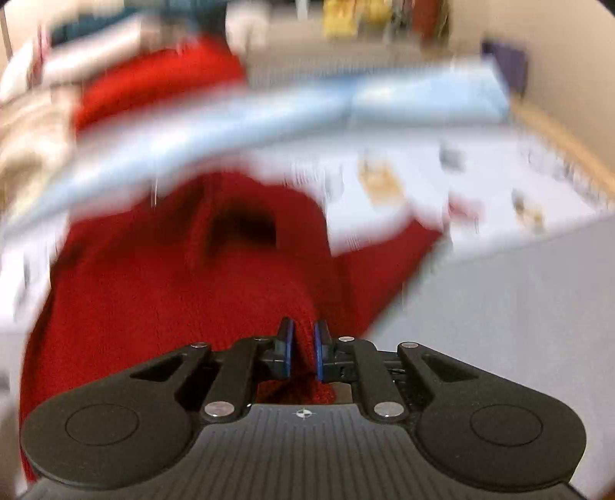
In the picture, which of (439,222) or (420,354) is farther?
(439,222)

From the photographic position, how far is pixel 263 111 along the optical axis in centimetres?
76.2

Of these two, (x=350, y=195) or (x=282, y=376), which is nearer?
(x=282, y=376)

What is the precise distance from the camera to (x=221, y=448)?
4.4cm

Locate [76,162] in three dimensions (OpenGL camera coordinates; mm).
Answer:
(-732, 306, -665)

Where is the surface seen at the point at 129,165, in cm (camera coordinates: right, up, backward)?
(-50.2, 26.3, -68.1)

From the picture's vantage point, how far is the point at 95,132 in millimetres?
669

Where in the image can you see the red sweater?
[165,292]

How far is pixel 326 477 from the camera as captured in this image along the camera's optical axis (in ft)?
0.127

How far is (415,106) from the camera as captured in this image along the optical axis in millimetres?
671

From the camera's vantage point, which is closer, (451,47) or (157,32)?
(157,32)

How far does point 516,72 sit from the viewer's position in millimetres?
795

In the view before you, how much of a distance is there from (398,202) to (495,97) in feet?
1.974

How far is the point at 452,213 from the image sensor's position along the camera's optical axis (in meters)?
0.419

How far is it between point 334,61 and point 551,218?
1132 mm

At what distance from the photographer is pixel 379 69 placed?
112.1 cm

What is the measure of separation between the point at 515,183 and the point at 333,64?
1.017 metres

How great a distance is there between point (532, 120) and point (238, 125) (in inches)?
34.60
